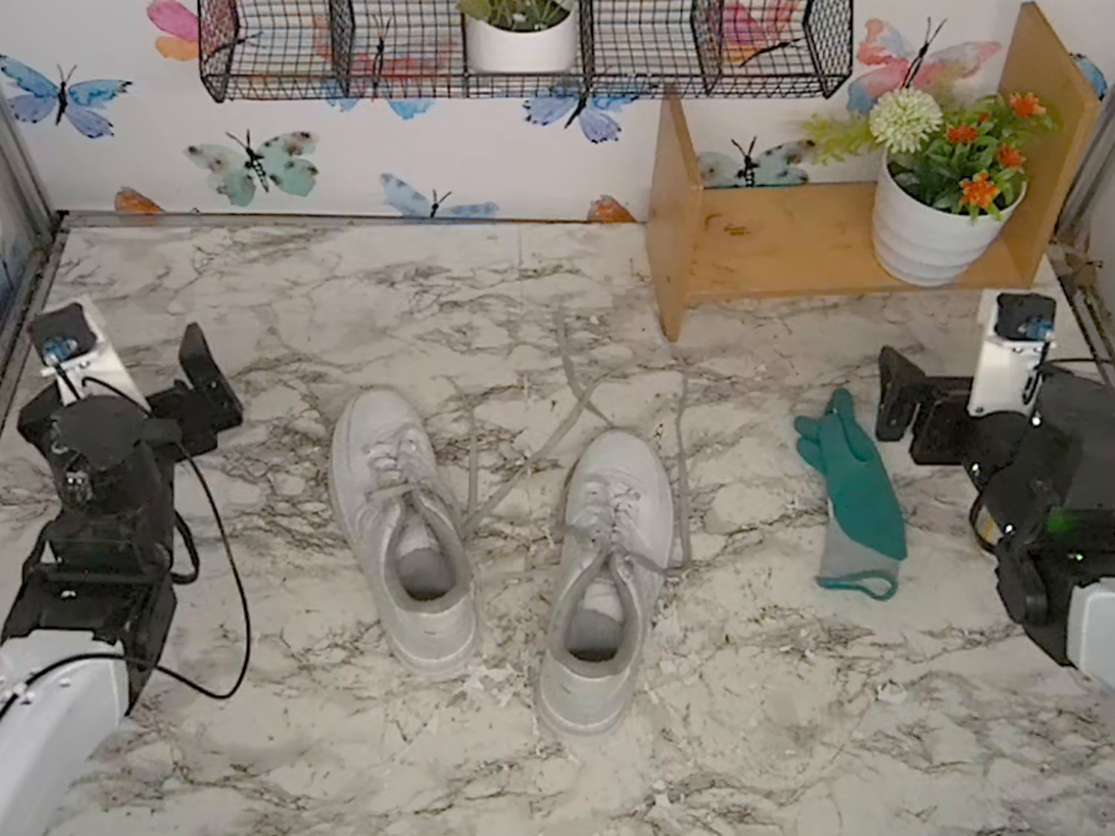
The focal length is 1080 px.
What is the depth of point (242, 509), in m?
1.000
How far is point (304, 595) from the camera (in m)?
0.953
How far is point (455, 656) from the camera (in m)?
0.872
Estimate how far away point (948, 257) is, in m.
1.038
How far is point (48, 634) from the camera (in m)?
0.588
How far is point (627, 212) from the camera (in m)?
1.251
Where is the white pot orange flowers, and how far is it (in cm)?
(949, 174), 99.9 cm
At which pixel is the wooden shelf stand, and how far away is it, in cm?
(712, 243), 113.0 cm
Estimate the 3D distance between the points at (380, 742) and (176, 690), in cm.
17.5
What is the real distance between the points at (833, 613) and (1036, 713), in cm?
17.3
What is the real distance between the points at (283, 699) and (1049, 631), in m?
0.576
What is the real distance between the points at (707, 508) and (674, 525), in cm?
5.8
